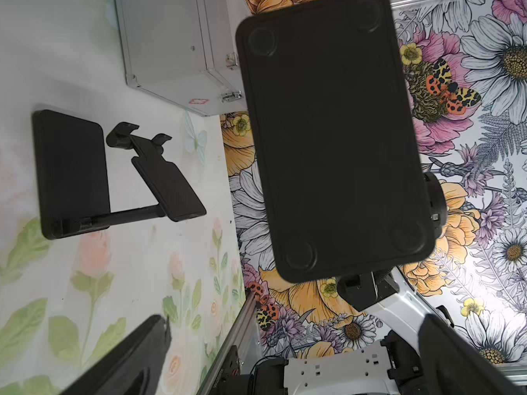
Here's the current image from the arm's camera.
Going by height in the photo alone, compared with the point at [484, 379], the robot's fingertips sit higher.
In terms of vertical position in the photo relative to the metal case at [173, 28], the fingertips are further down.
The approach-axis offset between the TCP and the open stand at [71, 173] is 18 cm.
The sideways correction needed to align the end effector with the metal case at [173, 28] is 17 cm to the left.
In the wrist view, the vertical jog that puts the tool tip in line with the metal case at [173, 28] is 10 cm up.
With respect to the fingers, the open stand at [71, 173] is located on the left.
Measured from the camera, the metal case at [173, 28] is 36 cm away.
